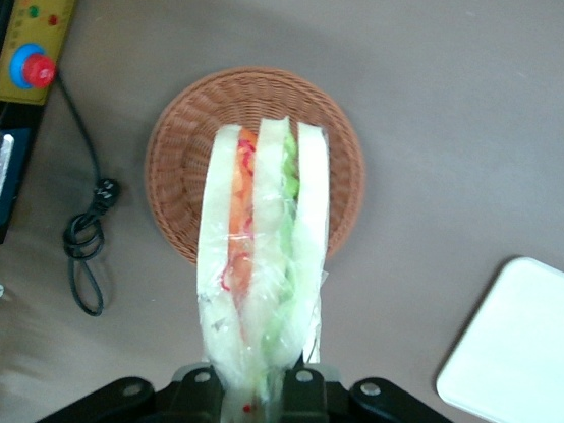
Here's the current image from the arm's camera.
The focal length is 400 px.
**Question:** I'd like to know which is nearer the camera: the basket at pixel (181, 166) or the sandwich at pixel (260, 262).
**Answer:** The sandwich, I think.

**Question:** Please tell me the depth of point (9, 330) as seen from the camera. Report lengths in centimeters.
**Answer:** Estimated at 66.6 centimeters.

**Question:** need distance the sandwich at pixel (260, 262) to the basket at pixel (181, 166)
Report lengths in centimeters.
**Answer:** Roughly 47.3 centimeters in a straight line.

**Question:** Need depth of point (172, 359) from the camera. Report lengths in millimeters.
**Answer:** It's roughly 652 millimeters from the lens.

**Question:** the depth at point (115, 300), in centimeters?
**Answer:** Depth: 64.0 centimeters.

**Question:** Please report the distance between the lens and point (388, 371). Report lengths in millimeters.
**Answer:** 627 millimeters from the camera.

